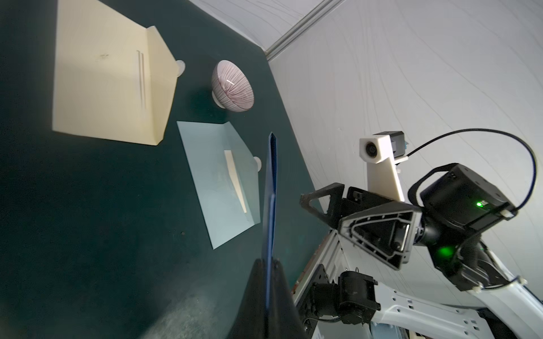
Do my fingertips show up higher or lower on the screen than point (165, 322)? In the photo, the fingertips appear higher than point (165, 322).
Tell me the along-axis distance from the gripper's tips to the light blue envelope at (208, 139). The light blue envelope at (208, 139) is 0.354 m ahead.
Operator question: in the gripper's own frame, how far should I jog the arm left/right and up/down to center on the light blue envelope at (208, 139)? Aligning the claw with the light blue envelope at (208, 139) in the gripper's own frame takes 0.139 m left and 0.065 m down.
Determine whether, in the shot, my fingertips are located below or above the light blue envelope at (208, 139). In the shot, the fingertips are below the light blue envelope at (208, 139).
